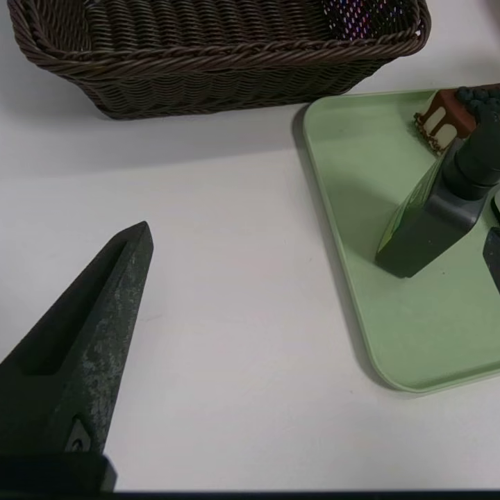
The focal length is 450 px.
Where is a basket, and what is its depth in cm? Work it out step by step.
Location: (163, 57)
Edges: (28, 59), (392, 59)
Size in pixels = 392 − 28 = 364 px
True size ≈ 25.4 cm
Depth = focal length × true size ÷ size in pixels = 450 × 25.4 ÷ 364 = 31.4 cm
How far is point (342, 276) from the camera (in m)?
0.36
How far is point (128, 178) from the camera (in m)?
0.36
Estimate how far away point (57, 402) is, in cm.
6.7
